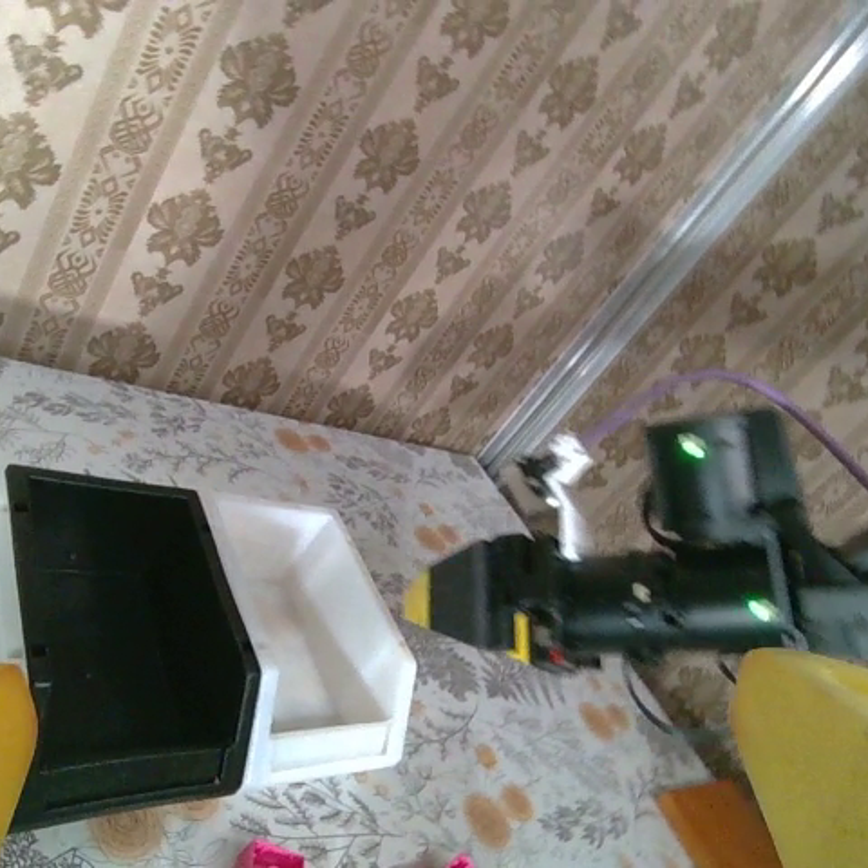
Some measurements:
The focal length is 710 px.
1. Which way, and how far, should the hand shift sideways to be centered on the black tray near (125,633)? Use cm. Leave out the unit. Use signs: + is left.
+15.6
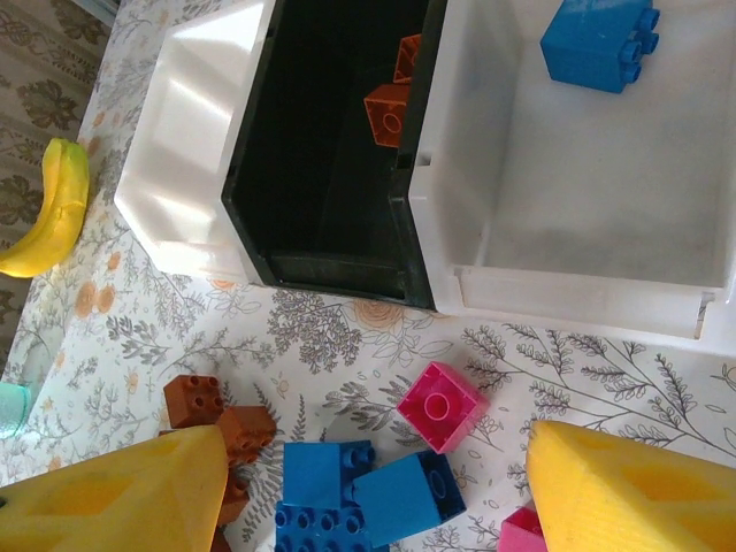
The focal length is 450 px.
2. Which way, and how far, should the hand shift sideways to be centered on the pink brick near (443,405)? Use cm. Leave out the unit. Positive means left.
-3.4
